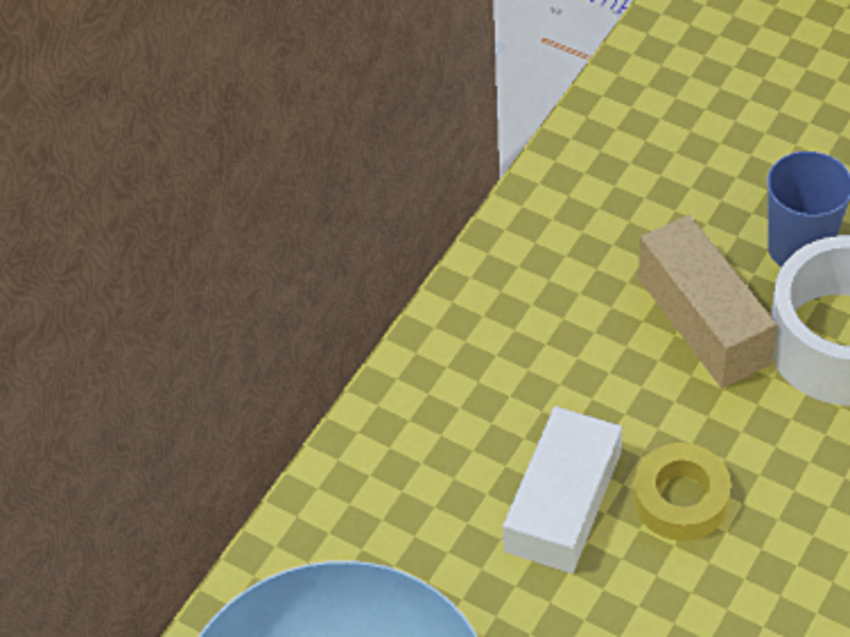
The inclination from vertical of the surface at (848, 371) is 1 degree.
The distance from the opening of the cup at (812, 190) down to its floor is 2.5 inches.
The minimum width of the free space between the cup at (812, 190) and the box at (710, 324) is 1.7 inches.
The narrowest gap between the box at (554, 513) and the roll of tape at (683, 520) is 0.6 inches.
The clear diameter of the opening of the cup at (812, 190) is 2.0 inches.
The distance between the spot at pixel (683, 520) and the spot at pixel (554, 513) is 3.0 inches.
